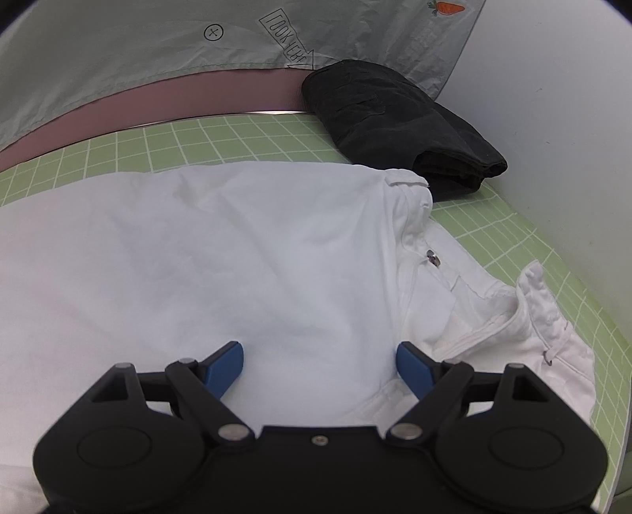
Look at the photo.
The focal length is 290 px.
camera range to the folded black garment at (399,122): 13.7 inches
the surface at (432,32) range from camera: 15.7 inches
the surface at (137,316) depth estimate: 5.8 inches
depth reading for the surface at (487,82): 15.6 inches
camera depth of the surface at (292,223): 8.8 inches
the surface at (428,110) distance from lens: 14.2 inches
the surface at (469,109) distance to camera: 17.8 inches
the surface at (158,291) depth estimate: 6.3 inches
